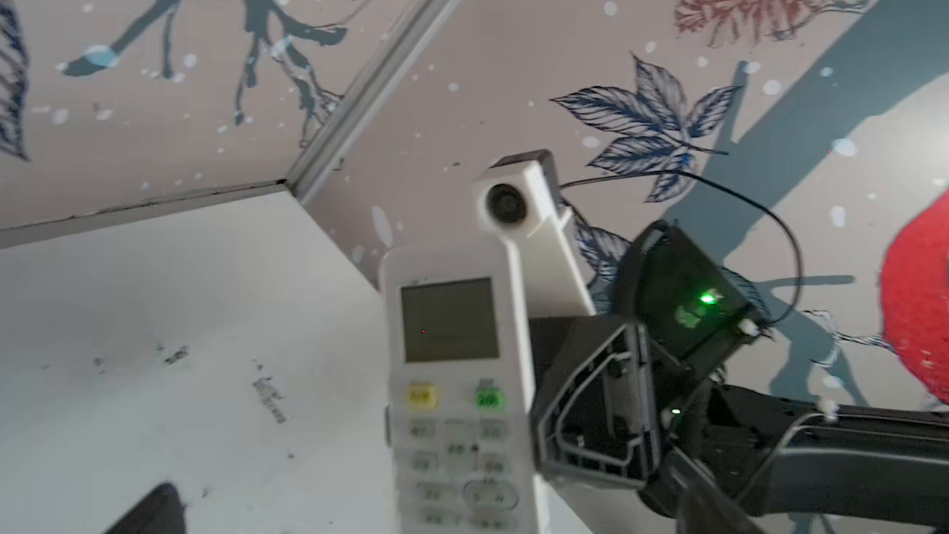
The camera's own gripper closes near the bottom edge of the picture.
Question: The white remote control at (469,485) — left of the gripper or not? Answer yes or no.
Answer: No

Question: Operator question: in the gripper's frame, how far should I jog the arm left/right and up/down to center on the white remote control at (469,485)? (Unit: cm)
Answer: 1.5 cm right, then 7.0 cm down

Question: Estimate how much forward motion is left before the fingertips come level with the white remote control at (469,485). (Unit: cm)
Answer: 5.6 cm

